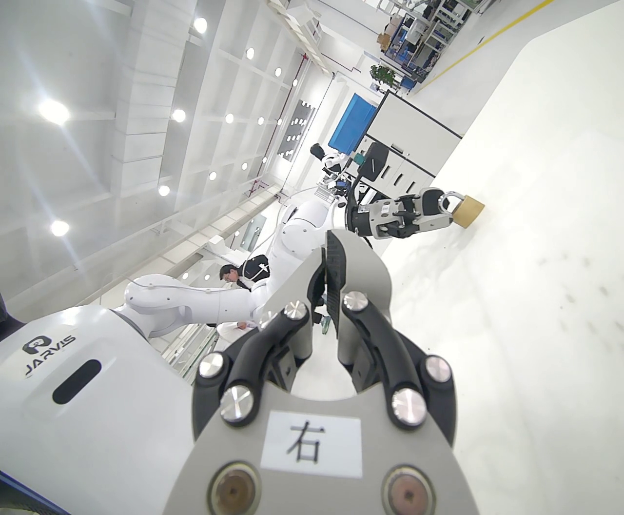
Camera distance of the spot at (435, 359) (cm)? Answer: 7.1 centimetres.
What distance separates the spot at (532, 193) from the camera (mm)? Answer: 273 millimetres.
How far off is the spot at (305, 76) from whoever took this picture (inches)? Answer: 239.7 inches.
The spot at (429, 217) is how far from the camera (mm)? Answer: 363 millimetres.
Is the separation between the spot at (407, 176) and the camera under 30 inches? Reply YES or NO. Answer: NO.
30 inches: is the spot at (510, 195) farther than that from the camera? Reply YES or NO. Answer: NO.
